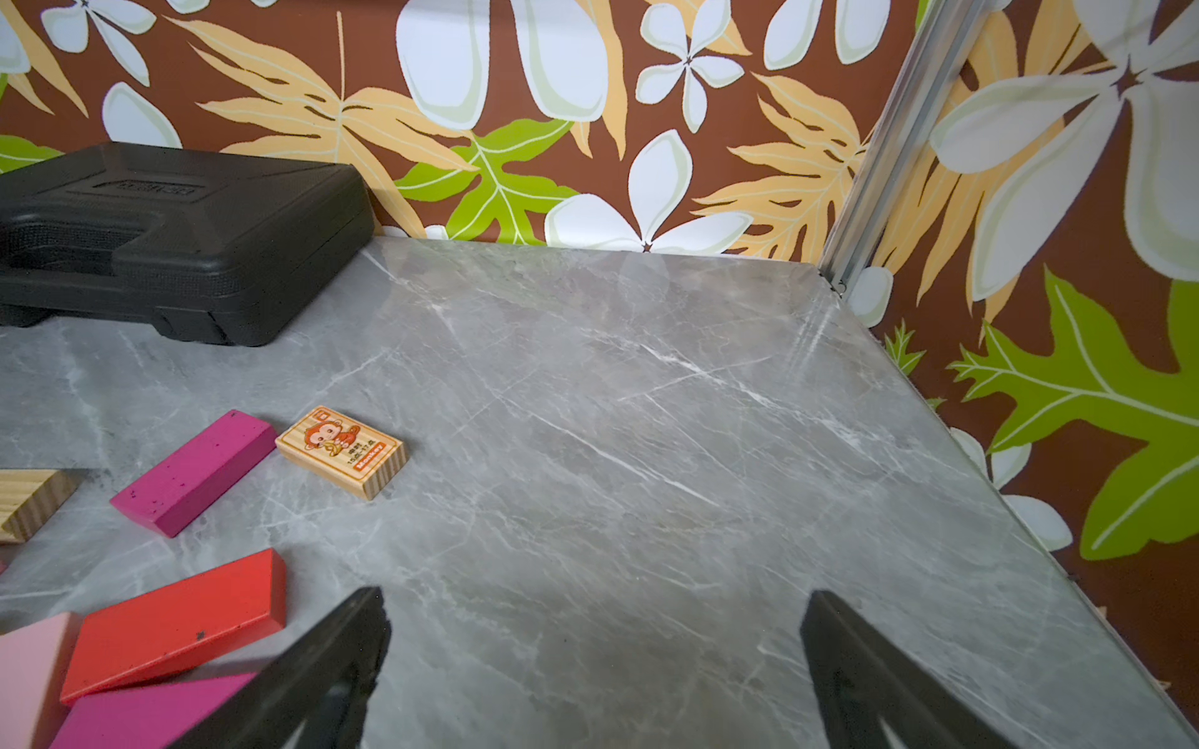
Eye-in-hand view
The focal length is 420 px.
**is the magenta block at (194, 473) thinner than 0.07 meters across
Reply YES or NO.**
YES

**When you look at this photo, can you tell me which of the two, the magenta block at (194, 473) or the red block at (175, 623), is positioned farther away from the camera that took it? Answer in a sentence.**
The magenta block is more distant.

